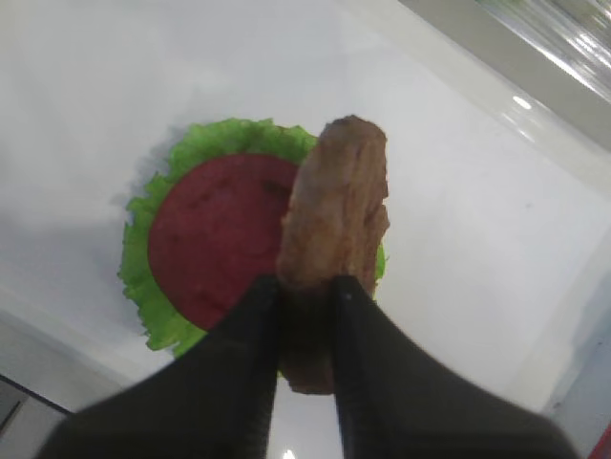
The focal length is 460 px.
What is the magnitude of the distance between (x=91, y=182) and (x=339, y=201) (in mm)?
155

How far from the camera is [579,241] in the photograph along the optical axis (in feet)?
0.832

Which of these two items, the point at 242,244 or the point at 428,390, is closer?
the point at 428,390

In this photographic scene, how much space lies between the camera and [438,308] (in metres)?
0.247

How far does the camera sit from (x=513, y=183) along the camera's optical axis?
0.812 feet

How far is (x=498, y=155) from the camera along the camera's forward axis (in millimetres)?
246

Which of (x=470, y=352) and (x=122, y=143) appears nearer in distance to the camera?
(x=122, y=143)

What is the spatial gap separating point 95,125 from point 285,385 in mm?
159

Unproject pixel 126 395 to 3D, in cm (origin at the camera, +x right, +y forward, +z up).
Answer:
(-2.5, 6.4, -2.5)

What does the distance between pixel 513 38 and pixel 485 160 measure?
6.0 centimetres

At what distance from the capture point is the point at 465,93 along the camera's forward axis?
241mm

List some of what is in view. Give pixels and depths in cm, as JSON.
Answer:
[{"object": "brown patty", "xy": [333, 216], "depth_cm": 11.5}]

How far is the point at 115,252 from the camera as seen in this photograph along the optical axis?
0.742 ft

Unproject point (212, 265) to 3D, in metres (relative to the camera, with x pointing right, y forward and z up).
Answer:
(-0.043, 0.209, -0.023)

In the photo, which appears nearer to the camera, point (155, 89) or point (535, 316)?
point (155, 89)

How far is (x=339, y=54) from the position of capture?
233mm

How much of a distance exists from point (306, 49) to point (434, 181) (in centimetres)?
9.3

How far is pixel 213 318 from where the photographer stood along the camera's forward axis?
0.212 meters
